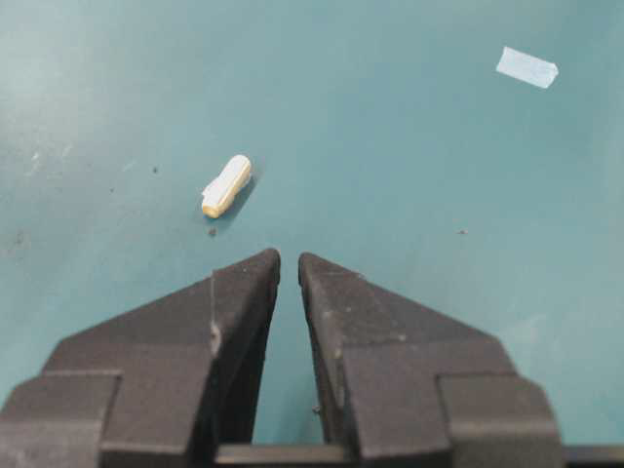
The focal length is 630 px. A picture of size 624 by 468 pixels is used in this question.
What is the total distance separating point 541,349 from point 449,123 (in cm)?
9.6

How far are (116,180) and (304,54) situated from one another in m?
0.10

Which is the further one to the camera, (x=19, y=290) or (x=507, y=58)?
(x=507, y=58)

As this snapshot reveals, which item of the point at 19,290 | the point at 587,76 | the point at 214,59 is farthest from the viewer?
the point at 587,76

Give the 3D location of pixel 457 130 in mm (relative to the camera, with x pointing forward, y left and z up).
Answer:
(249, -59, 44)

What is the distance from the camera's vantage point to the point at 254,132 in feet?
0.75

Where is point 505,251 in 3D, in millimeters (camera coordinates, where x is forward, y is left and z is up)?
(221, -69, -3)

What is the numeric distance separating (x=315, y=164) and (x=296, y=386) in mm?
83

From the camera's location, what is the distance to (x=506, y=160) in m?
0.24

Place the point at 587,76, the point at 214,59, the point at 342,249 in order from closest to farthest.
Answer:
the point at 342,249 → the point at 214,59 → the point at 587,76

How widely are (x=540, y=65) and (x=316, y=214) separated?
13.8 cm

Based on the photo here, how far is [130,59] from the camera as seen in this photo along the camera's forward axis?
0.24 metres

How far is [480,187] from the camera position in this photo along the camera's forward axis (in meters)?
0.23

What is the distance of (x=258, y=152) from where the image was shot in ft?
0.73

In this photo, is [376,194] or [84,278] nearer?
[84,278]

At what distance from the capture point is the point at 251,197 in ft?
0.70

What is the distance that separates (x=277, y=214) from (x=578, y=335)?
0.11 m

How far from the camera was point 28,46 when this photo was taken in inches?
9.03

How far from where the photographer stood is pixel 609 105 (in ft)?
0.90

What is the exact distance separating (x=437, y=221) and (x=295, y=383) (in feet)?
0.26

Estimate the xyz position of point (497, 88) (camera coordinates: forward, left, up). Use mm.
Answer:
(267, -80, 65)

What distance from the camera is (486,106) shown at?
25.9 centimetres
